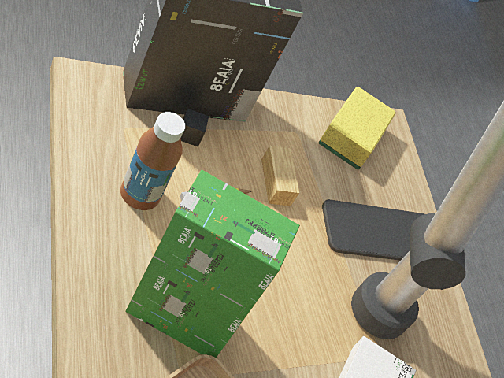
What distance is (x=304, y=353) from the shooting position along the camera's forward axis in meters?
0.906

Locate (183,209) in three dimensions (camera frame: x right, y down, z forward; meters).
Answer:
(-0.060, 0.017, 0.731)

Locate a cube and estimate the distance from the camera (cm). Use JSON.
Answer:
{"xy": [194, 127], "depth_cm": 100.9}

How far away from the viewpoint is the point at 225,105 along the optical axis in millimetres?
1054

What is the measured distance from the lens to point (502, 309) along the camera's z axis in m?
2.118

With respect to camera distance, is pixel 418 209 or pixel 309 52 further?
pixel 309 52

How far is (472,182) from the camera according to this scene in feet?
2.533

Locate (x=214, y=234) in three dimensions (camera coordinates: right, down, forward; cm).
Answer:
(-3.2, 3.9, 72.8)

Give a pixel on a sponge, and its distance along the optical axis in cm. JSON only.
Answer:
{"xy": [357, 127], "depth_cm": 109.7}

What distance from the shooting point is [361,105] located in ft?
3.697

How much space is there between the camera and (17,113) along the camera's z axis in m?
1.941

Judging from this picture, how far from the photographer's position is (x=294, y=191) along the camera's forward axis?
3.298 ft

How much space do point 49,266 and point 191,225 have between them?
3.519ft

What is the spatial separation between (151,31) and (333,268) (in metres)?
0.346

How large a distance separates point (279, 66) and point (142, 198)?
1.508 meters

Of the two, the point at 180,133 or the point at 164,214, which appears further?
the point at 164,214

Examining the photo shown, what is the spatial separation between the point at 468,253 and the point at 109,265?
1497 millimetres

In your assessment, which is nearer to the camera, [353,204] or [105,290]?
[105,290]

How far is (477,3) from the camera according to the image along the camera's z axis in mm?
2970
